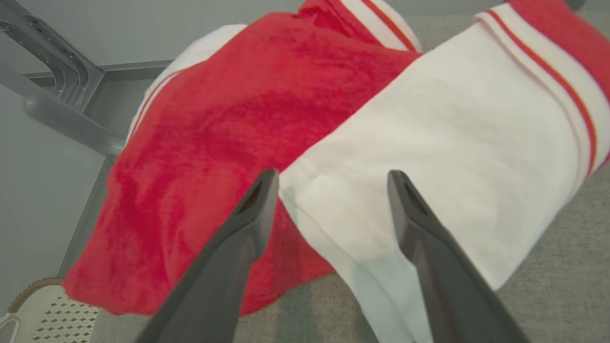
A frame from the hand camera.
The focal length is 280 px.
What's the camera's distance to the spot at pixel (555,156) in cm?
8.7
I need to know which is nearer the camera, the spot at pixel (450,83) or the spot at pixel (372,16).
spot at pixel (450,83)
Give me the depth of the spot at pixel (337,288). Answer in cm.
12.6
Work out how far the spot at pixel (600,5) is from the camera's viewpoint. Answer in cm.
37.7
